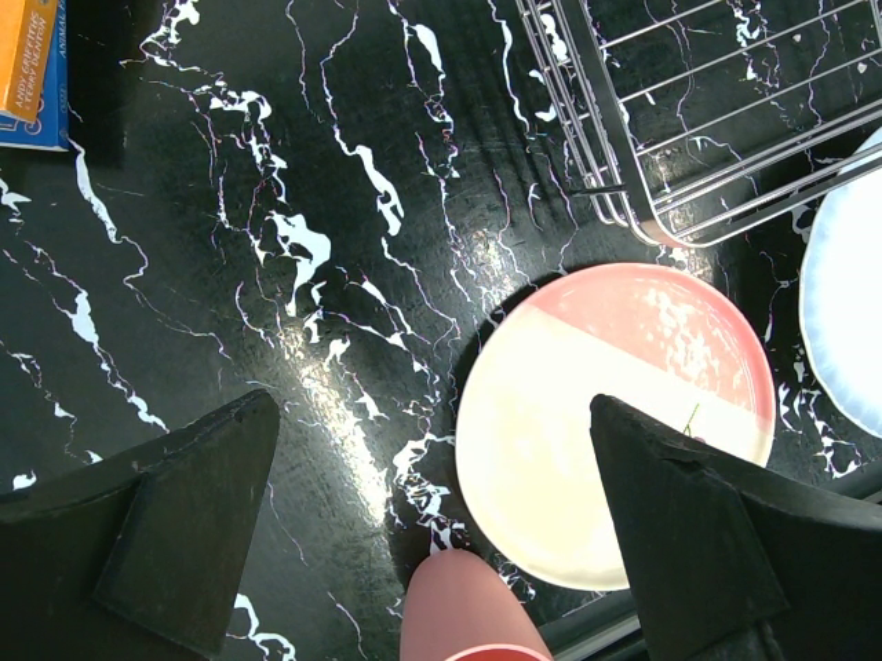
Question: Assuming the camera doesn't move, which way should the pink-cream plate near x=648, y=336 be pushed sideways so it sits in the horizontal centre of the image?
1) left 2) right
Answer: 1

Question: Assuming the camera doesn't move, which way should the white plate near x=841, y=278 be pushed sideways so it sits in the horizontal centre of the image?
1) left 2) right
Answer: 1

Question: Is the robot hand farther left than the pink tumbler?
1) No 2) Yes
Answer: 2

